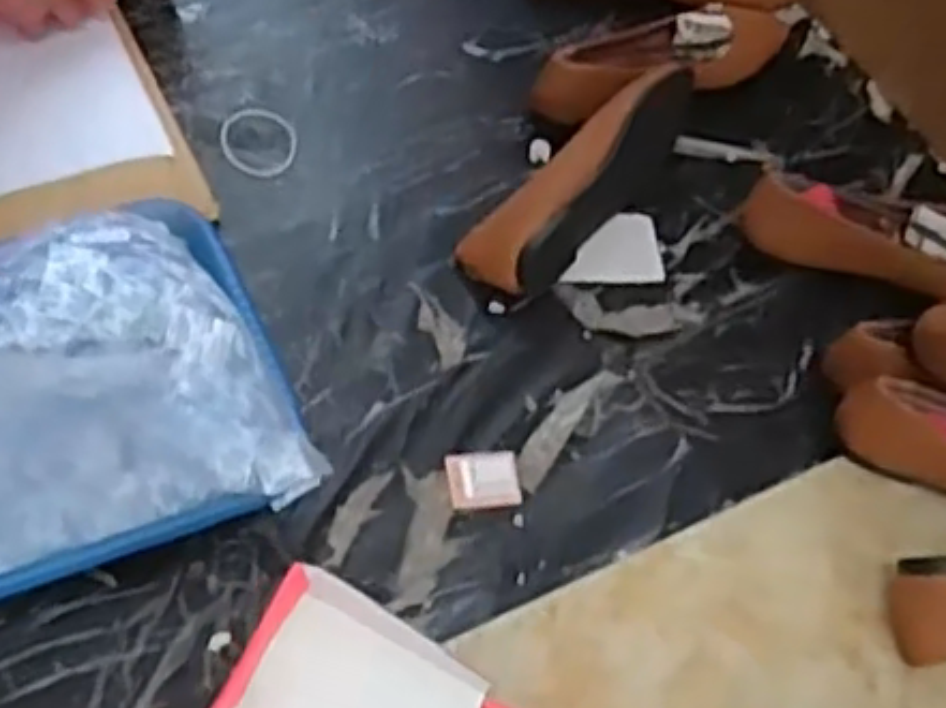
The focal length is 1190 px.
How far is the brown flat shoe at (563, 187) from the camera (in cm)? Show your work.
Opposite edges: (472, 280), (692, 74)
Physical size parallel to the image plane ≈ 23.0 cm
Size in pixels = √((692 − 472)² + (280 − 74)²) = 301 px
Distance = focal length × physical size ÷ size in pixels = 1190 × 23.0 ÷ 301 = 90.9 cm
